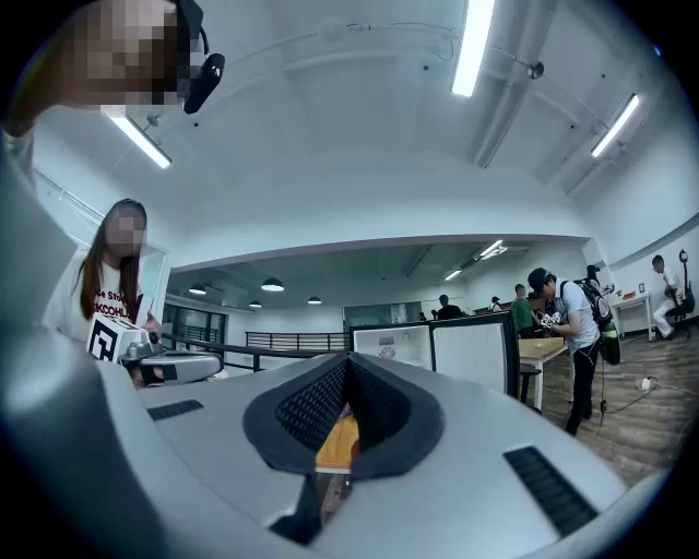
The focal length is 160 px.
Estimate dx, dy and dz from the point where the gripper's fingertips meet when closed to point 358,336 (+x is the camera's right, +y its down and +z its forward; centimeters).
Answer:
(5.5, 27.0, 71.2)

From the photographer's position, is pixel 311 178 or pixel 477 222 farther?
pixel 311 178

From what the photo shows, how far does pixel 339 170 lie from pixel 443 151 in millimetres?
1762

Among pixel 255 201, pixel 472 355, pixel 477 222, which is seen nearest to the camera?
pixel 472 355

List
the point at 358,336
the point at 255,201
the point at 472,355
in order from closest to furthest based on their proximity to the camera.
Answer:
the point at 472,355
the point at 358,336
the point at 255,201

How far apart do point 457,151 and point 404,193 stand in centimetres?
141.9

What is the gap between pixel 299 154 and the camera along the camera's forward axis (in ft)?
7.03

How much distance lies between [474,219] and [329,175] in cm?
210.0

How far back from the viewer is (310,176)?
7.168 feet

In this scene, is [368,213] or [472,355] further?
[368,213]

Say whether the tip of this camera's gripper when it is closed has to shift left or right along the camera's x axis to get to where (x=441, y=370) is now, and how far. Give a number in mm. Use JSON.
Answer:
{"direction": "right", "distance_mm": 419}

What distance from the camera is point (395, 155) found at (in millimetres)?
2222

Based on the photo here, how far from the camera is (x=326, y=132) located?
190.7 cm

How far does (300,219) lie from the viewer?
6.625ft

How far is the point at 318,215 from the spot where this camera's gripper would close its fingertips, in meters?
2.10

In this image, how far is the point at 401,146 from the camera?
2.12 m

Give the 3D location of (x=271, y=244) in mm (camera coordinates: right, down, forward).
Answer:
(-998, -388, 1973)

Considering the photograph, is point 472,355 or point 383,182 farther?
point 383,182

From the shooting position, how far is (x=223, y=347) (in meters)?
1.70

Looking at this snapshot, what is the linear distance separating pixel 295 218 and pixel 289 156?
111.9cm

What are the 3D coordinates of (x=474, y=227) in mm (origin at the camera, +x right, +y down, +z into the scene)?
(1594, -596, 1767)

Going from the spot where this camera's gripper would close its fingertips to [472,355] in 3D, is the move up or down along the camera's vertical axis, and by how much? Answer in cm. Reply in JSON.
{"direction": "down", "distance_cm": 23.6}

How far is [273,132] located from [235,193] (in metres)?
1.16

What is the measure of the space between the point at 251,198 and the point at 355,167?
164.7cm

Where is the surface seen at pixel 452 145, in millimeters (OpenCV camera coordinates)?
(1665, -2079, 1996)

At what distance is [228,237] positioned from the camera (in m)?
2.09

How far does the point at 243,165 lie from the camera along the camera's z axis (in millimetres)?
2104
